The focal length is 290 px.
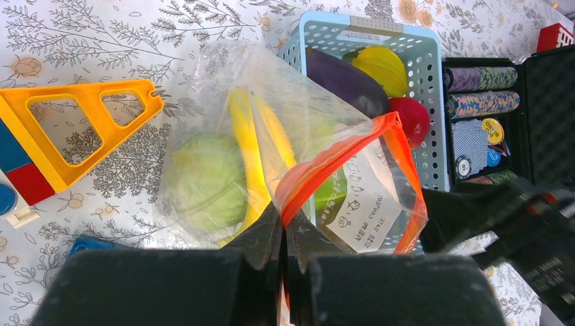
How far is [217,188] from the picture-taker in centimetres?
27.2

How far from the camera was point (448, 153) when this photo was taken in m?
0.460

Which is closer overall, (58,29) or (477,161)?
(58,29)

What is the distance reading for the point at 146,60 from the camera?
0.316 metres

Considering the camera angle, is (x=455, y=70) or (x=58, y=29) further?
(x=455, y=70)

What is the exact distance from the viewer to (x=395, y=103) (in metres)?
0.384

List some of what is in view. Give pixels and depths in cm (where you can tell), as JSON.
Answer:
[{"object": "banana", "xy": [247, 136]}, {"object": "orange zipper", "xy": [338, 149]}, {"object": "zip-top bag", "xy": [224, 88], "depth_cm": 33.3}]

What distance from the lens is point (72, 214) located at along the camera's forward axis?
289 mm

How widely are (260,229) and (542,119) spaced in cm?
65.3

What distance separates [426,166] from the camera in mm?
414

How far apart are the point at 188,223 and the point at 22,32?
23.8cm

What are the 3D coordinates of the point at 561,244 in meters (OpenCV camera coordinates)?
(0.199, 0.057, 0.210)

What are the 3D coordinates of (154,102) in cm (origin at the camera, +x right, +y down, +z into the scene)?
(-14.2, -6.7, 30.7)

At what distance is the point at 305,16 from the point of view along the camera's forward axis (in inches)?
11.82

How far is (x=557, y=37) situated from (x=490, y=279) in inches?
20.64

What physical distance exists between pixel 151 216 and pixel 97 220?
51 mm

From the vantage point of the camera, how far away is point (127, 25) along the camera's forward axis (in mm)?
307

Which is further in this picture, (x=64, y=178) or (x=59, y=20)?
(x=59, y=20)
